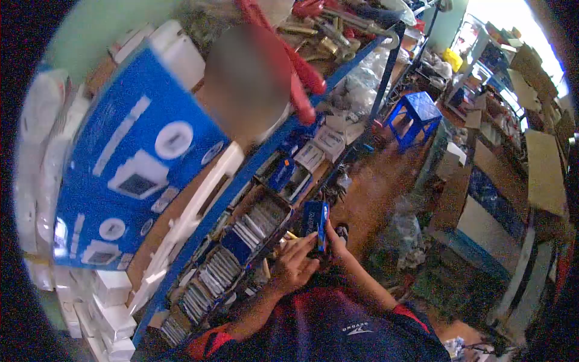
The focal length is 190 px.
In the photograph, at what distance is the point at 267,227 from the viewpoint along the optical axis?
667 millimetres

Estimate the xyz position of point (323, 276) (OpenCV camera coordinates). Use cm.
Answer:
(6.0, 23.0, 40.5)

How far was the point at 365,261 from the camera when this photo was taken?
1158mm

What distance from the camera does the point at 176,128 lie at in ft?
0.502

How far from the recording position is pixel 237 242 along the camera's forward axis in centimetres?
64.9

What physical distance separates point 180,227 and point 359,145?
1419 mm

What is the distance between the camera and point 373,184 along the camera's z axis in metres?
1.364

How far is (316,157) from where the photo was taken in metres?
0.729

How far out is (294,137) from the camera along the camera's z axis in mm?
710

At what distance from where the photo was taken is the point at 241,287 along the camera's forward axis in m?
0.607

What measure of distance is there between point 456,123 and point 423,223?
134.1 cm

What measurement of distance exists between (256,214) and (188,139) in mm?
552

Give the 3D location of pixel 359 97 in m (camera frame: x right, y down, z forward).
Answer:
(0.272, -0.373, 0.735)

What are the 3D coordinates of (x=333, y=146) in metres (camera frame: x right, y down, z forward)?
(0.140, -0.142, 0.737)

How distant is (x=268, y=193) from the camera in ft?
2.265
